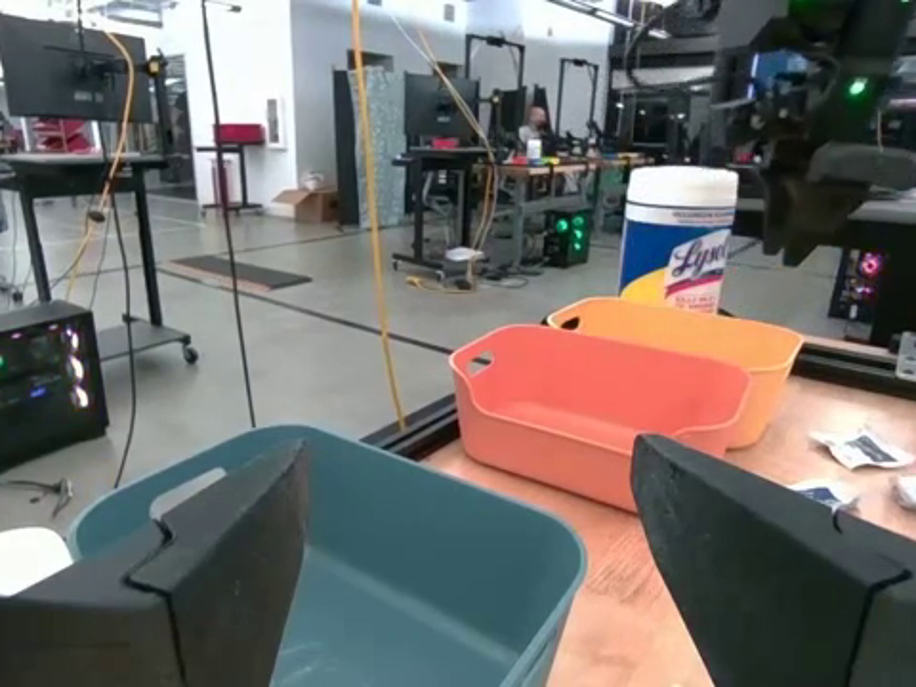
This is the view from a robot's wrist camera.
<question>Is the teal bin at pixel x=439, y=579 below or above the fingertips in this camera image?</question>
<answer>below</answer>
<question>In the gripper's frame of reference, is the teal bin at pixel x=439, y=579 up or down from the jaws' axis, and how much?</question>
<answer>16.6 cm down</answer>
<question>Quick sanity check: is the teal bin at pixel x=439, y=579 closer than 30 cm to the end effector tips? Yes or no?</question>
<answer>yes</answer>
